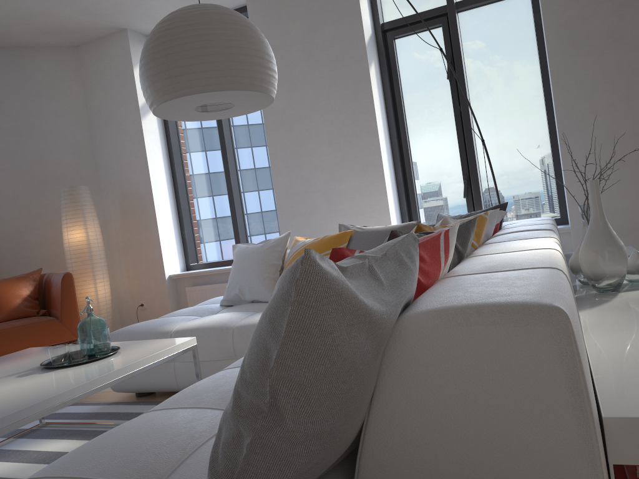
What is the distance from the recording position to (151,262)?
5.41m

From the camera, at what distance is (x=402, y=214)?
15.6 feet

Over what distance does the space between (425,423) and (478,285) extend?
27cm

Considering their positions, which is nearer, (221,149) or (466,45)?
(466,45)

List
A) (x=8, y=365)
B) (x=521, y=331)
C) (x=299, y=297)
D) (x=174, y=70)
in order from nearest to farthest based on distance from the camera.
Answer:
(x=299, y=297)
(x=521, y=331)
(x=174, y=70)
(x=8, y=365)

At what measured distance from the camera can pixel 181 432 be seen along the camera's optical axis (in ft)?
4.39

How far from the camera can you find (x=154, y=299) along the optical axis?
5432 millimetres

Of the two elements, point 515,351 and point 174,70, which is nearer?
point 515,351

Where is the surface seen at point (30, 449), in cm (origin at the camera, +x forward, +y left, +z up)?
(266, 138, -101)

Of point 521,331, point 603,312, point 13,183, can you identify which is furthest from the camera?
point 13,183

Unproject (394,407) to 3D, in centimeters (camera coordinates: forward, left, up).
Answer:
(90, -12, -27)

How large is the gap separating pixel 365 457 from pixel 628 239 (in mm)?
3567

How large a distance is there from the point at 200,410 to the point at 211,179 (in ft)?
14.1

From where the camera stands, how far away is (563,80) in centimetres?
390

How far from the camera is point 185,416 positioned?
1.46 m

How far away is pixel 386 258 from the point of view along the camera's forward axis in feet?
3.33

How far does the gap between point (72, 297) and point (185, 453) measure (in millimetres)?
3545

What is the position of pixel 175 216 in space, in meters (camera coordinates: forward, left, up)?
(5.62, 1.46, 0.24)

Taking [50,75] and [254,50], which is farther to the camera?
[50,75]

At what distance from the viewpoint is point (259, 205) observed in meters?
5.43

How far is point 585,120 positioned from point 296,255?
224 cm

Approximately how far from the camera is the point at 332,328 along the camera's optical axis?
0.75m

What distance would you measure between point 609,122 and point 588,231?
2.27 metres
